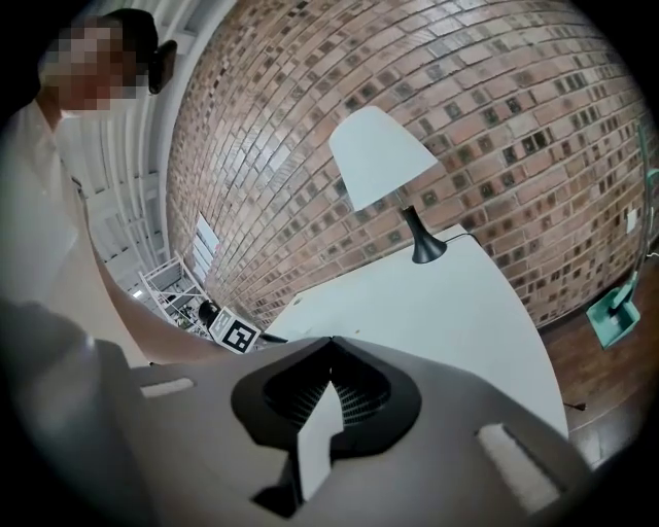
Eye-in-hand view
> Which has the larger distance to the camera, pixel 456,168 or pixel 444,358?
pixel 456,168
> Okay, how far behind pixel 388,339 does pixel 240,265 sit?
~77.3 centimetres
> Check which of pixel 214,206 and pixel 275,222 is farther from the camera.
pixel 214,206
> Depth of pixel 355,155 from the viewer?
~26.7 centimetres
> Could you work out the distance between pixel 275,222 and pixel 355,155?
~52.3 centimetres
